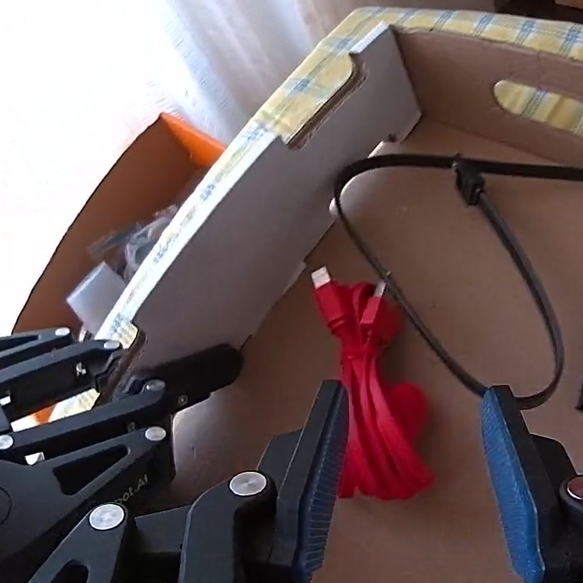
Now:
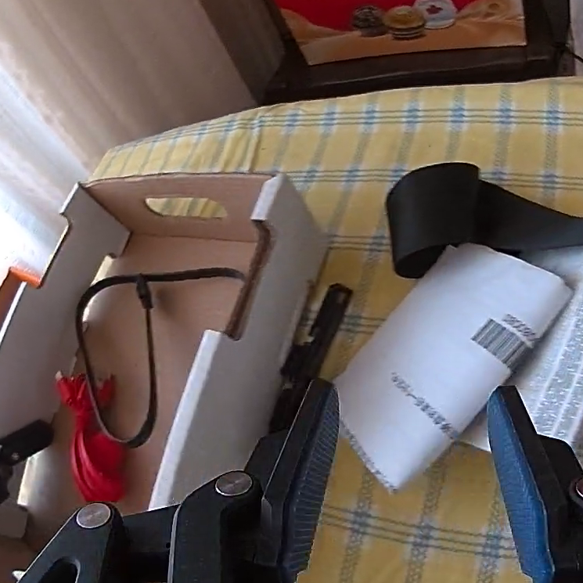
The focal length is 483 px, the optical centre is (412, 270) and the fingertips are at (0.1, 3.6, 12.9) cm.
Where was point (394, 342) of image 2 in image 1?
out of view
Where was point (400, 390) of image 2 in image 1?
out of view
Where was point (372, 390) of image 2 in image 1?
out of view
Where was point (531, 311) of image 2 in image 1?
out of view
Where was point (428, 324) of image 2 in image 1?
out of view
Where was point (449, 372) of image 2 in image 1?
out of view
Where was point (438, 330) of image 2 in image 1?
out of view
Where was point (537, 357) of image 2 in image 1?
out of view
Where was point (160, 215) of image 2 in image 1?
[503, 110]
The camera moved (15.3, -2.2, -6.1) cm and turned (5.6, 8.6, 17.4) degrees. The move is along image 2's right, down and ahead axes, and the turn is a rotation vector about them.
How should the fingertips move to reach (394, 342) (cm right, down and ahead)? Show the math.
Same point in image 1: out of view, so can't triangulate
Estimated depth ≈ 21.6 cm
Right of the camera = (x − centre x) × depth ÷ focal length = (394 − 412) × 21.6 ÷ 483 = -0.8 cm
Down from the camera = (y − centre y) × depth ÷ focal length = (342 − 270) × 21.6 ÷ 483 = 3.2 cm
From the fingertips = (right, down, depth) − fingertips = (-0.8, 3.2, 21.6) − (0.1, 3.6, 12.9) = (-0.9, -0.4, 8.7) cm
Would the fingertips close on that exact spot? no
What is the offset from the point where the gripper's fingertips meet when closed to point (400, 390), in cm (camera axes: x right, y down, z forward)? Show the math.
Same point in image 1: out of view, so can't triangulate
Estimated depth ≈ 19.3 cm
Right of the camera = (x − centre x) × depth ÷ focal length = (400 − 412) × 19.3 ÷ 483 = -0.5 cm
Down from the camera = (y − centre y) × depth ÷ focal length = (390 − 270) × 19.3 ÷ 483 = 4.8 cm
From the fingertips = (right, down, depth) − fingertips = (-0.5, 4.8, 19.3) − (0.1, 3.6, 12.9) = (-0.6, 1.2, 6.4) cm
Would the fingertips close on that exact spot? no
